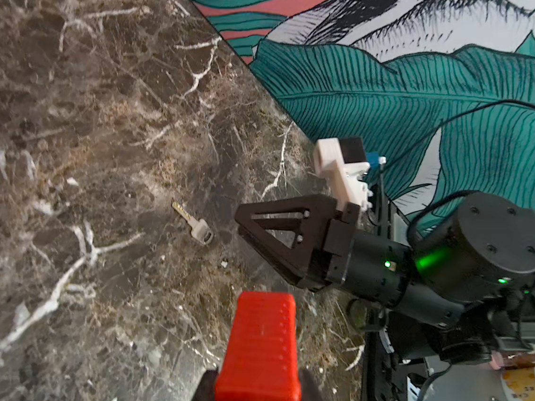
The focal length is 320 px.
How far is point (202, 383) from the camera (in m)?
0.09
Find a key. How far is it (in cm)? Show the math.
Location: (203, 235)
Endpoints: (172, 202), (210, 240)
Size in the image = sqrt((210 - 172)^2 + (240 - 202)^2) = 54 px
Actual size ≈ 5.3 cm
Depth = focal length * actual size / size in the image = 320 * 5.3 / 54 = 31.4 cm
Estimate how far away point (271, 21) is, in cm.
55.9
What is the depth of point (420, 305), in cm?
26.5
